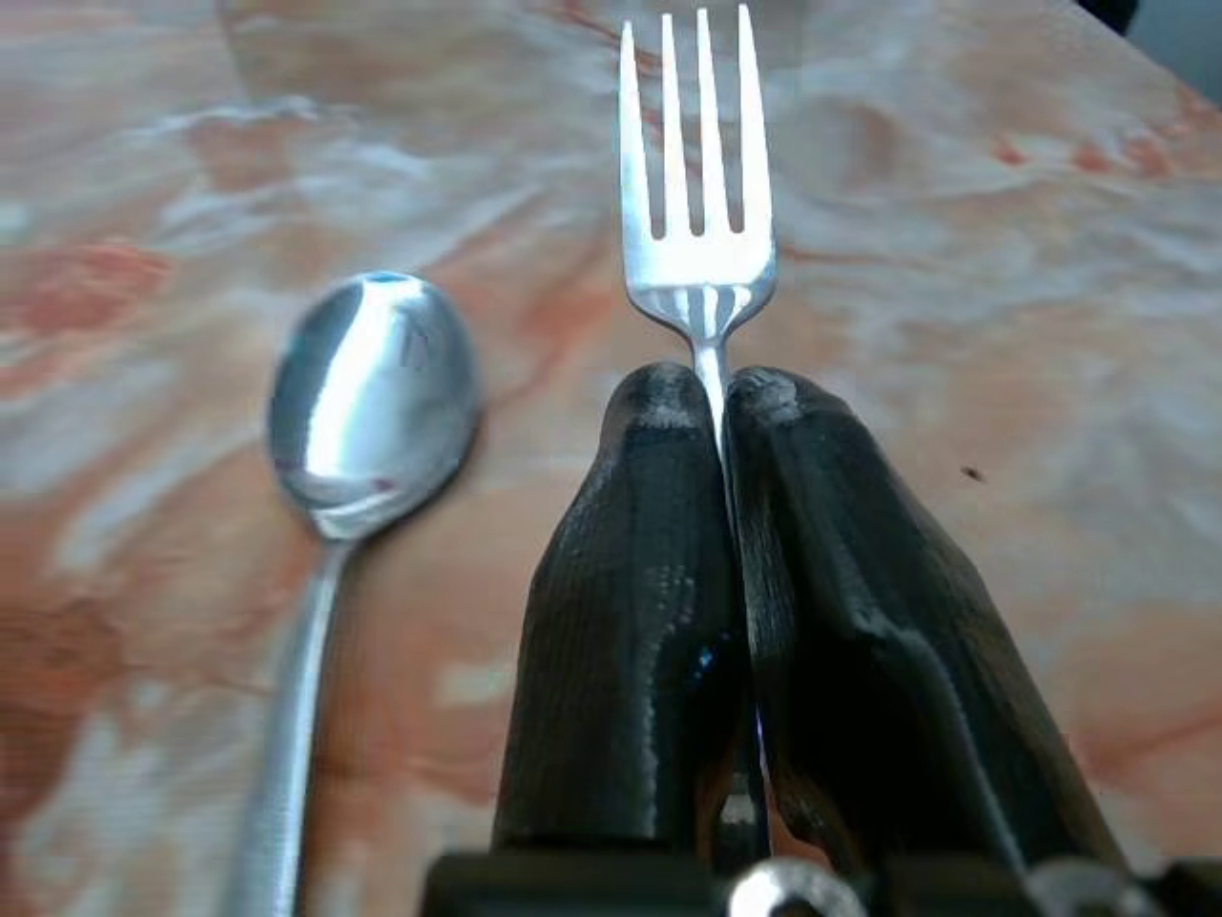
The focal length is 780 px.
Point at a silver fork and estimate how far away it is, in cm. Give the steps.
Pixel: (707, 281)
Endpoints: (622, 244), (772, 232)
Span in the image = √((772 − 622)² + (244 − 232)²) = 150 px
True span ≈ 2.7 cm
Depth = focal length × true span / span in the image = 780 × 2.7 / 150 = 14.0 cm
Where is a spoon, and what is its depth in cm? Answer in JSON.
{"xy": [375, 400], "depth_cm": 14.7}
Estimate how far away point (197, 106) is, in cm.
27.8
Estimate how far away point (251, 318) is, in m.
0.178
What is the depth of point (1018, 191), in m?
0.214
